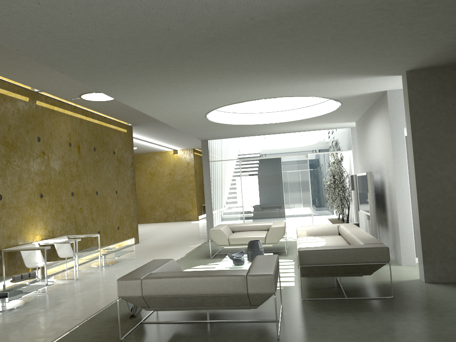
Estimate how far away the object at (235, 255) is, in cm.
630.0
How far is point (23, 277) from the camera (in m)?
5.309
